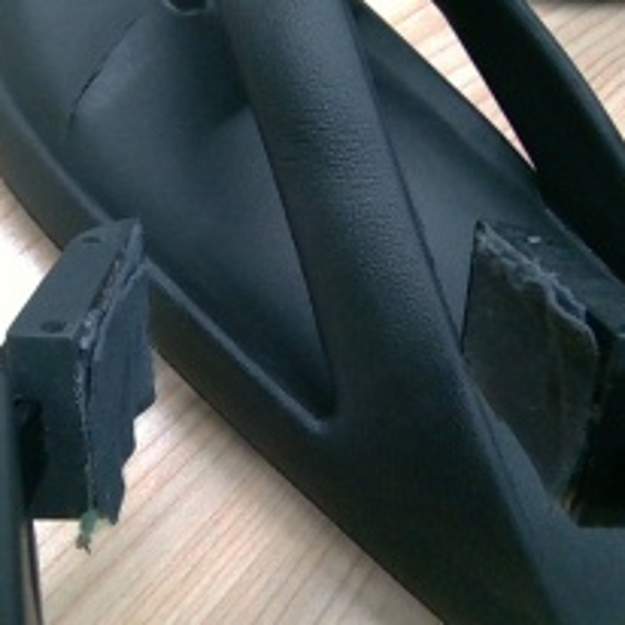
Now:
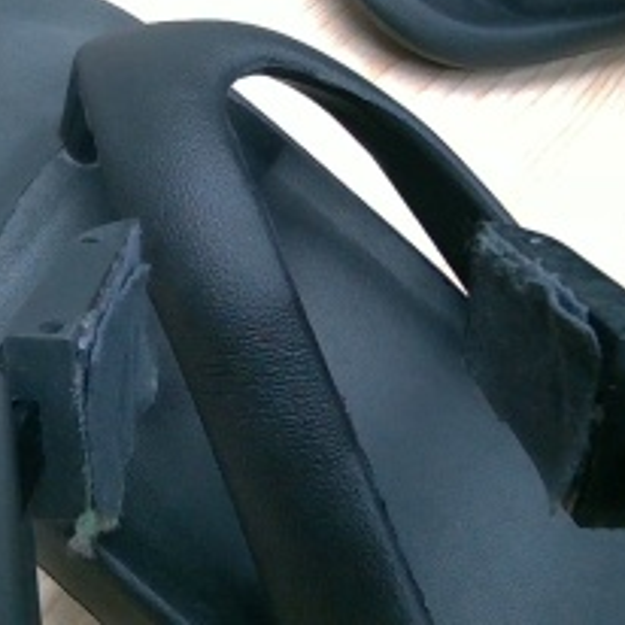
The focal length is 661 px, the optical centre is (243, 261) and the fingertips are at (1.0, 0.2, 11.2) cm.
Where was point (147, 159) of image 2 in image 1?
out of view
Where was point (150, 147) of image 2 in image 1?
out of view
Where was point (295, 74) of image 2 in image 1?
out of view
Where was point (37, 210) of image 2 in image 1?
[140, 42]
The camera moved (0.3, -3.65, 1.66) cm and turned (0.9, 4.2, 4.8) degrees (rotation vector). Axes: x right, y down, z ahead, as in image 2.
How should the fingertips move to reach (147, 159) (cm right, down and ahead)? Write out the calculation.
Match in image 1: out of view, so can't triangulate
Depth ≈ 10.3 cm
Right of the camera = (x - centre x) · depth / focal length = (147 - 243) · 10.3 / 661 = -1.5 cm
Down from the camera = (y - centre y) · depth / focal length = (159 - 261) · 10.3 / 661 = -1.6 cm
Offset = (right, down, depth) - fingertips = (-1.5, -1.6, 10.3) - (1.0, 0.2, 11.2) = (-2.5, -1.8, -0.9) cm
Would closing now pinch that exact spot? no
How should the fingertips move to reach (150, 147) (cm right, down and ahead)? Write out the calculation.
Match in image 1: out of view, so can't triangulate
Depth ≈ 10.4 cm
Right of the camera = (x - centre x) · depth / focal length = (150 - 243) · 10.4 / 661 = -1.5 cm
Down from the camera = (y - centre y) · depth / focal length = (147 - 261) · 10.4 / 661 = -1.8 cm
Offset = (right, down, depth) - fingertips = (-1.5, -1.8, 10.4) - (1.0, 0.2, 11.2) = (-2.5, -2.0, -0.8) cm
Would closing now pinch that exact spot? no
